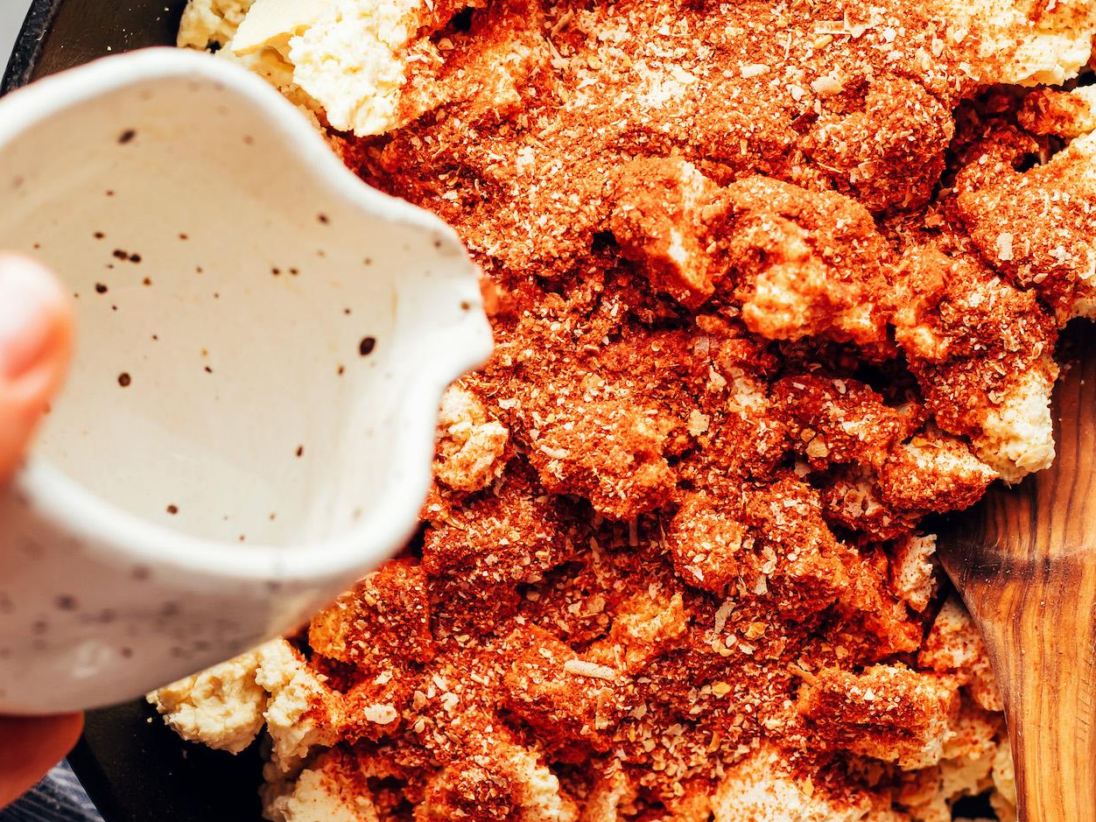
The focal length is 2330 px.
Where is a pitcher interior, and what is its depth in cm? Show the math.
Position in the image: (210, 312)
Endpoints: (76, 105), (351, 530)
Size in pixels = √((351 − 76)² + (530 − 105)²) = 506 px
Physical size ≈ 6.7 cm
Distance = focal length × physical size ÷ size in pixels = 2330 × 6.7 ÷ 506 = 30.9 cm
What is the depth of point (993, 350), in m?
0.36
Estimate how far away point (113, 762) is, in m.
0.37
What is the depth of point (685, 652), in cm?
37.1
